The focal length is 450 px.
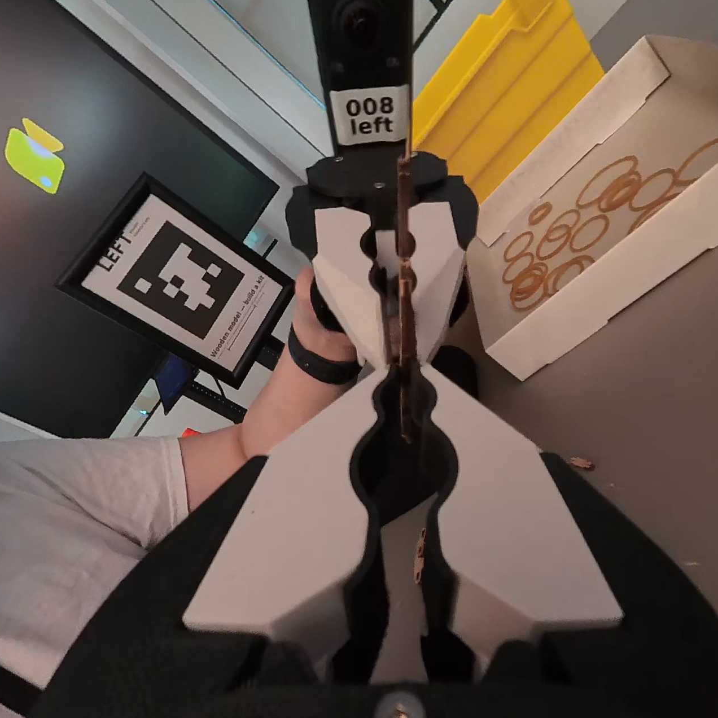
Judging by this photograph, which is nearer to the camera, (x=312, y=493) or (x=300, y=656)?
(x=300, y=656)

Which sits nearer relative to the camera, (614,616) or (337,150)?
(614,616)

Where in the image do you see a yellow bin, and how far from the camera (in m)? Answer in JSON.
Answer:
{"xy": [511, 79], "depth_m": 0.328}

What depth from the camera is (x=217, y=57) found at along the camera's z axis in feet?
8.34

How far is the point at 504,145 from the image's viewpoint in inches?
13.99

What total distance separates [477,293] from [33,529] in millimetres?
376

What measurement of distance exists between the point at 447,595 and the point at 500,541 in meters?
0.01

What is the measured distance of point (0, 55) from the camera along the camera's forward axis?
126.9 centimetres

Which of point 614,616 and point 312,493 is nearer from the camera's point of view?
point 614,616

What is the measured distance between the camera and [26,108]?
1.33 metres

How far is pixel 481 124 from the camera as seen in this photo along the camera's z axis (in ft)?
1.14

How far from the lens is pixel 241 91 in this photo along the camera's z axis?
98.02 inches

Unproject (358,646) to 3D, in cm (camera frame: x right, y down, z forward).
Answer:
(0.2, 15.8, 23.3)

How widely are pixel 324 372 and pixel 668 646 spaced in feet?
0.99

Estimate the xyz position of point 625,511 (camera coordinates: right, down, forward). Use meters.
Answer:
(0.105, 0.060, 0.161)

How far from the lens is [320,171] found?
0.814 feet

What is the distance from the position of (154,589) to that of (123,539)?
39.9cm

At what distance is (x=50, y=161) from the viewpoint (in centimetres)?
139.1
